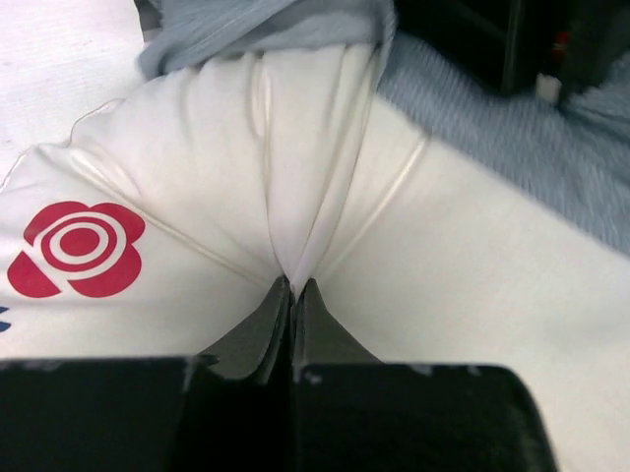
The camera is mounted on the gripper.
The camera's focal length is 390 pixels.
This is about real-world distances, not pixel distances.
range point column 285, row 249 to point column 97, row 237 ... 10.1 cm.
point column 226, row 24 rearward offset from point column 413, row 281 ... 3.8 cm.
point column 340, row 239 or point column 210, row 70 in front ... Point column 340, row 239.
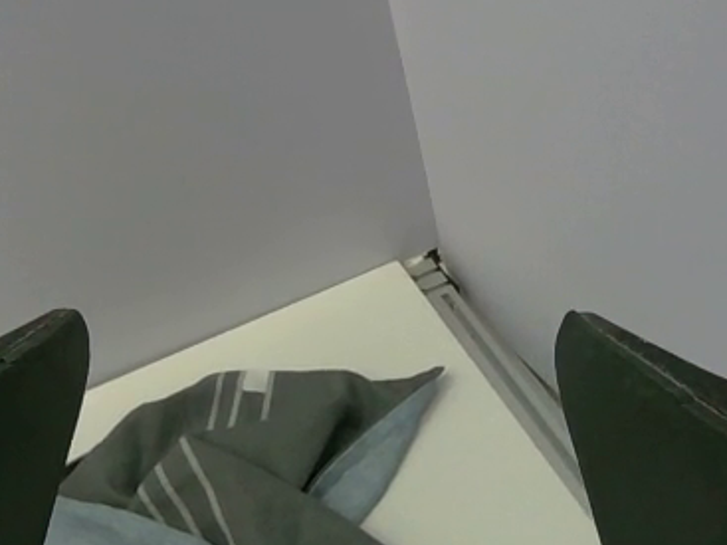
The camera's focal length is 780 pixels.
range point column 82, row 353 to point column 482, row 151 ... 59.5 cm.
point column 482, row 151 rearward offset from point column 587, row 139 ... 17.2 cm.
point column 82, row 353 or point column 131, row 155 in front ... Point column 82, row 353.
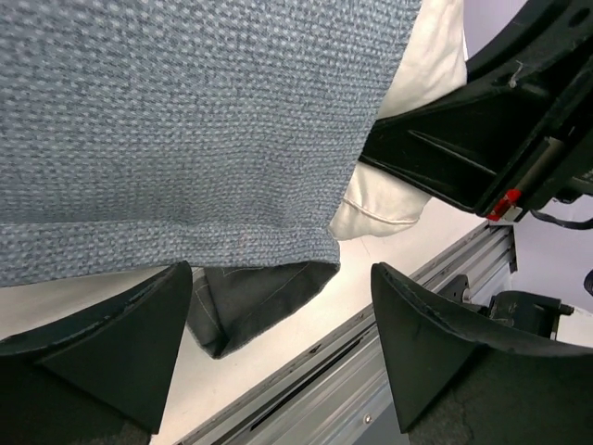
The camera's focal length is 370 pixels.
range point column 425, row 59 to point column 405, row 354 ... 11.8 cm.
point column 235, row 377 rearward offset from point column 425, row 59 ... 14.6 cm.
point column 421, row 91 or point column 412, row 195 in front ... Point column 421, row 91.
